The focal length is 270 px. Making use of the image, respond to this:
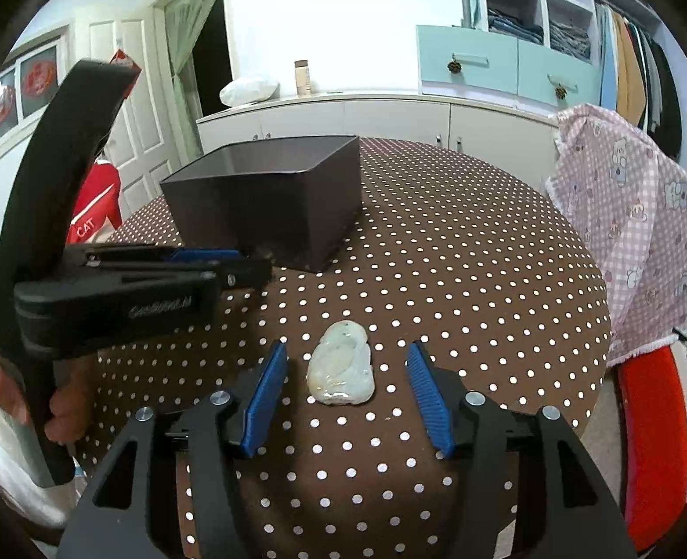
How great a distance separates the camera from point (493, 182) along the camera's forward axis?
27.7 cm

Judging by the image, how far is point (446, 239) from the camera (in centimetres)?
19.3

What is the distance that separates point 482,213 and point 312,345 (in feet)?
0.619

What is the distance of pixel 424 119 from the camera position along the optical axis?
0.785m

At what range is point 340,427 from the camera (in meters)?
0.102

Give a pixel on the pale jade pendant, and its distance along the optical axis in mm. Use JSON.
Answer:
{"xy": [341, 370], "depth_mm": 113}

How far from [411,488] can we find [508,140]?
997 millimetres

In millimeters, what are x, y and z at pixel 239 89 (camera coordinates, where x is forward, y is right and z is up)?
(1105, -556, 1008)

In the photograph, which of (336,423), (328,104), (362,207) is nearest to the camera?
(336,423)

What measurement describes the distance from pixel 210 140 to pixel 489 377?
4.643ft

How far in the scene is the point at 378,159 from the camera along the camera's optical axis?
0.349 meters

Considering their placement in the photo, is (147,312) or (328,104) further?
(328,104)

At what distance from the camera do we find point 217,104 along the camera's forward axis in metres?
1.828

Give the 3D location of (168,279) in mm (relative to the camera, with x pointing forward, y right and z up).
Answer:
(84, -64, 0)

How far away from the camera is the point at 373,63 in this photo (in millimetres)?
1034

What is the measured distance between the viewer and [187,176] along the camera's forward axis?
0.199 m

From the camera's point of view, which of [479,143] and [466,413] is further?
[479,143]

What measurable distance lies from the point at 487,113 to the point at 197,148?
2329mm
